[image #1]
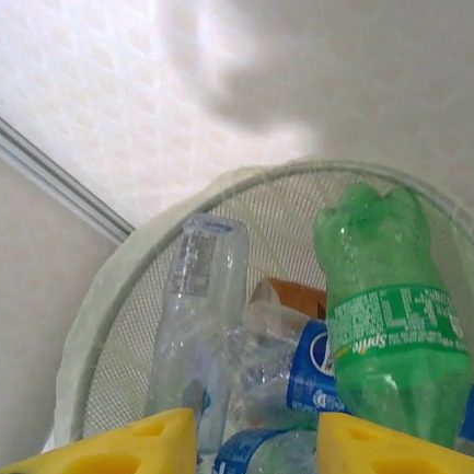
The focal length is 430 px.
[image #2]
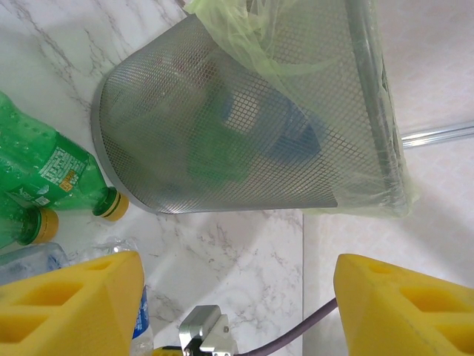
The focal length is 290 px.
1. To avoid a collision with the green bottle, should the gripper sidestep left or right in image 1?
Left.
